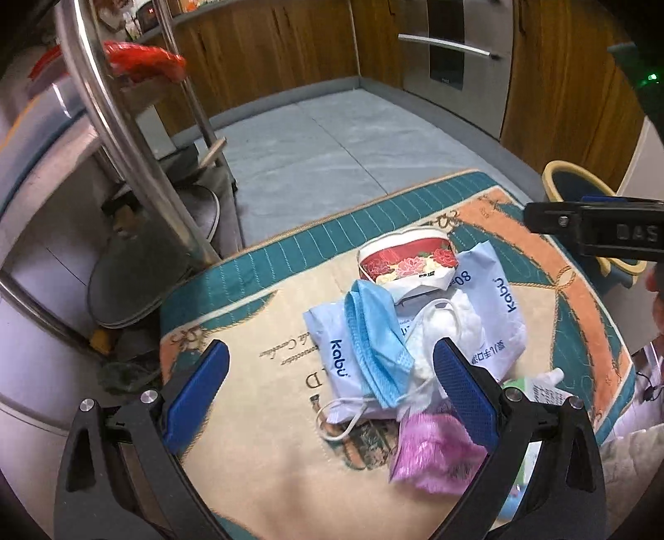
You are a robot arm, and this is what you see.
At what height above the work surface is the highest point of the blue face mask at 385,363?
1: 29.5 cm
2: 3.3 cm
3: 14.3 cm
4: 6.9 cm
4
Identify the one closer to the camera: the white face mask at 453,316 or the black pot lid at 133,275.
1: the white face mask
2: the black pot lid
1
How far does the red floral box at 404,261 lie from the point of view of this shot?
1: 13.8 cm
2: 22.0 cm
2
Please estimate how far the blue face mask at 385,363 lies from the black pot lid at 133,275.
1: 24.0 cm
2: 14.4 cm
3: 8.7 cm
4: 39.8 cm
4
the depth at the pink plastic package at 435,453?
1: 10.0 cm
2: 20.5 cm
1
